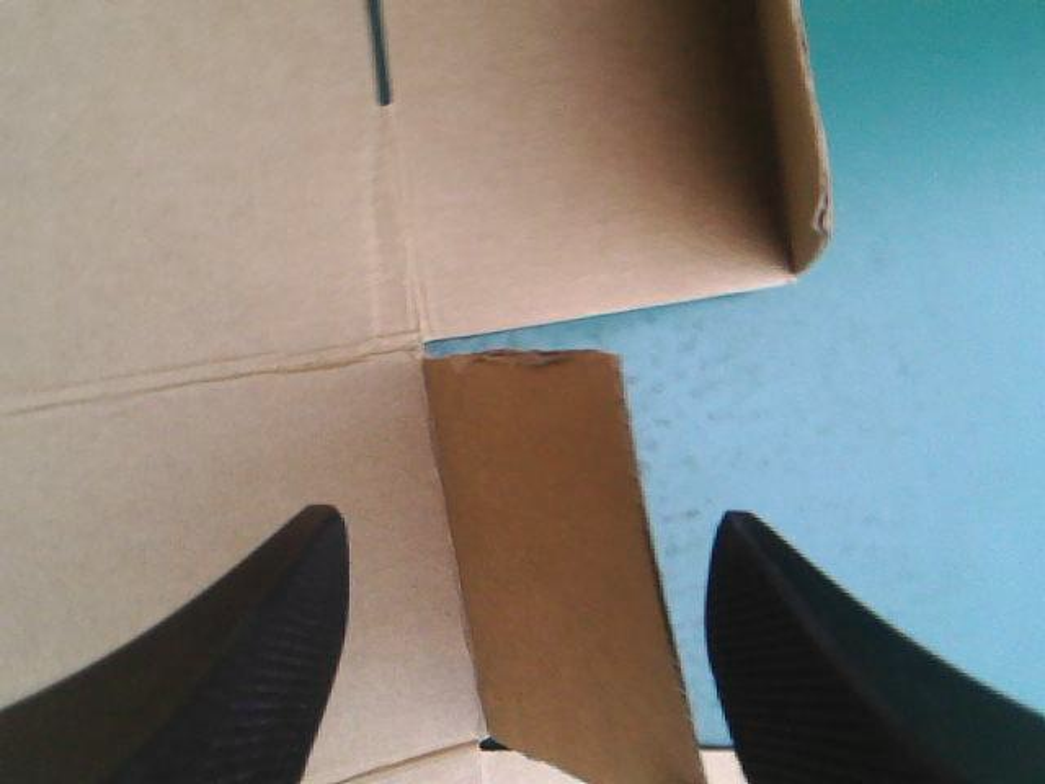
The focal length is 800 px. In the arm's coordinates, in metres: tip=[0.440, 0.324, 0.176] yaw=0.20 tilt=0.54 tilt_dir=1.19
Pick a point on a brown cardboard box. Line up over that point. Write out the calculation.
Brown cardboard box: at (240, 240)
Spot straight below the gripper: (414, 504)
Error right in the picture ≈ -0.045 m
Error up in the picture ≈ 0.064 m
Picture right, in the arm's axes = (cos(yaw), sin(yaw)) = (cos(0.20), sin(0.20)) = (0.980, 0.199)
Picture up, in the arm's axes = (-sin(yaw), cos(yaw)) = (-0.199, 0.980)
Move = error right × picture right + error up × picture up = -0.045 × (0.980, 0.199) + 0.064 × (-0.199, 0.980) = (-0.057, 0.054) m
Goal = tip + move = (0.440, 0.324) + (-0.057, 0.054) = (0.383, 0.378) m
Distance to move = √((-0.057)² + 0.054²) = 0.079 m
Lined up to begin with (within 0.02 m)? 0.079 ≥ 0.02, so no
